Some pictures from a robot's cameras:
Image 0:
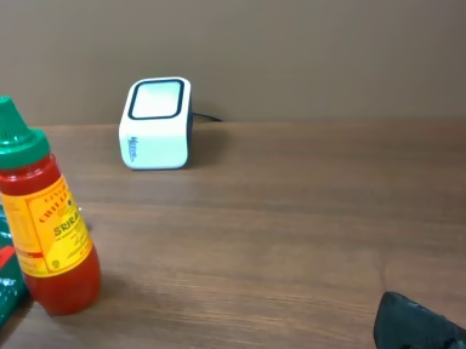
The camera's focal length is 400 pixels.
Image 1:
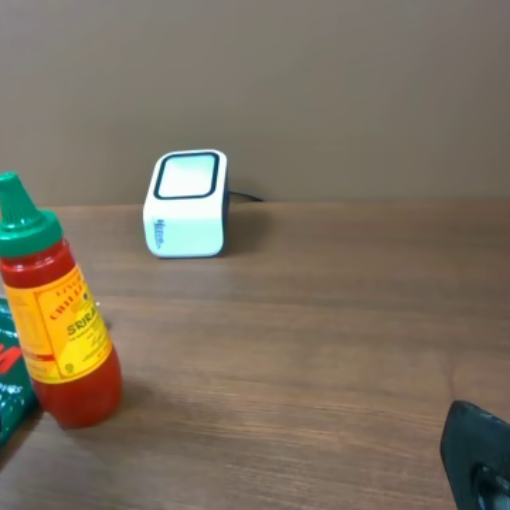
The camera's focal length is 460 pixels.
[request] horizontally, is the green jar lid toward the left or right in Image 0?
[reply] left
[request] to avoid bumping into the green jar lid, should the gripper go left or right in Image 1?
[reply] right
